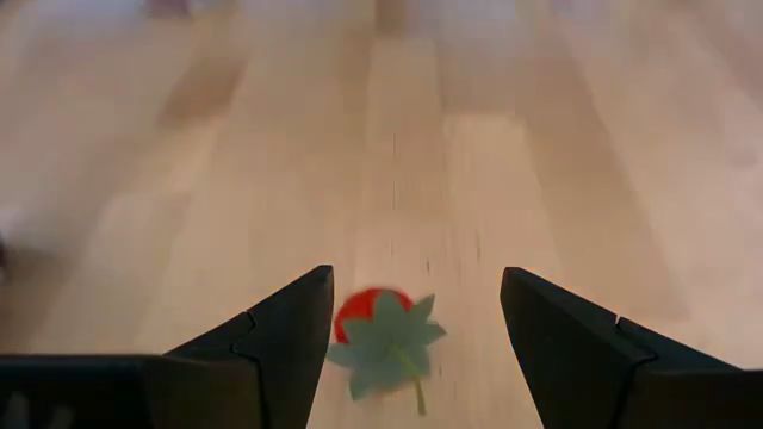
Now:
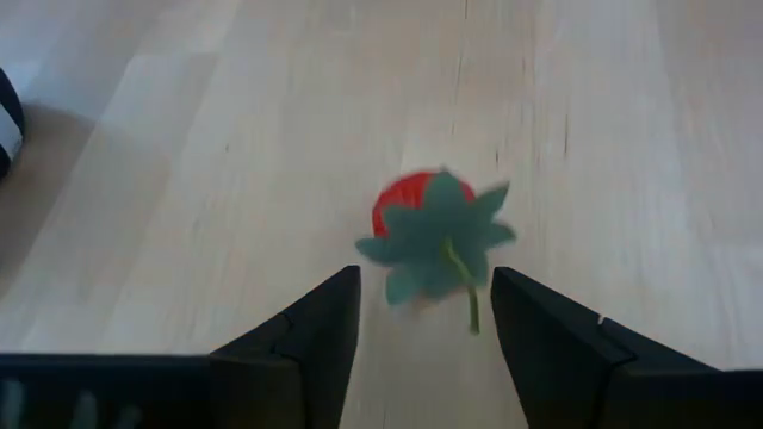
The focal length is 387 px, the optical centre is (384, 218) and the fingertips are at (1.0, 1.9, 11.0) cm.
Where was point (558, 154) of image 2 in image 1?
[473, 263]
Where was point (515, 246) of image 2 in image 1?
[448, 339]
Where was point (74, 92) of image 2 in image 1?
[57, 231]
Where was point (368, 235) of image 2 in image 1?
[332, 341]
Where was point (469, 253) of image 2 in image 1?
[412, 350]
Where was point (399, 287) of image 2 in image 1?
[360, 384]
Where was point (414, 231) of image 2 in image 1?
[369, 337]
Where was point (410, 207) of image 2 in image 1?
[364, 319]
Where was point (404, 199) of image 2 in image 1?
[359, 313]
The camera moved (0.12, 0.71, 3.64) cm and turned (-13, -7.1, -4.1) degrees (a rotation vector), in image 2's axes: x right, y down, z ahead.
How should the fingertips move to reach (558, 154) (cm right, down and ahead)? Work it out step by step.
Same point in image 1: (473, 263)
Lens distortion: small
Without the rotation = (473, 263) rotated by (13, 7.1, 4.1) degrees = (525, 183)
Disparity in x = 525 - 558 = -33 px
Pixels from centre = 525 - 384 = 141 px
Depth = (focal length * move right - pixels from centre * move ahead) / disparity = (387 * 0.12 - 141 * 3.64) / (-33) = (46.44 - 513.24) / (-33) = -466.8 / (-33) = 14.1 cm
Right of the camera = (x - centre x) * depth / focal length = (558 - 384) * 14.1 / 387 = 6.3 cm
Down from the camera = (y - centre y) * depth / focal length = (154 - 218) * 14.1 / 387 = -2.3 cm
From the fingertips = (right, down, depth) - fingertips = (6.3, -2.3, 14.1) - (1.0, 1.9, 11.0) = (5.3, -4.2, 3.1) cm
Between the fingers? no
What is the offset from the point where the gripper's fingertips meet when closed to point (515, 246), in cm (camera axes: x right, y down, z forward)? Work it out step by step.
Same point in image 1: (448, 339)
Lens distortion: small
Without the rotation = (448, 339) rotated by (13, 7.1, 4.1) degrees = (489, 255)
Disparity in x = 489 - 515 = -26 px
Pixels from centre = 489 - 384 = 105 px
Depth = (focal length * move right - pixels from centre * move ahead) / disparity = (387 * 0.12 - 105 * 3.64) / (-26) = (46.44 - 382.2) / (-26) = -335.76 / (-26) = 12.9 cm
Right of the camera = (x - centre x) * depth / focal length = (515 - 384) * 12.9 / 387 = 4.4 cm
Down from the camera = (y - centre y) * depth / focal length = (246 - 218) * 12.9 / 387 = 0.9 cm
From the fingertips = (right, down, depth) - fingertips = (4.4, 0.9, 12.9) - (1.0, 1.9, 11.0) = (3.4, -1.0, 1.9) cm
Between the fingers? no
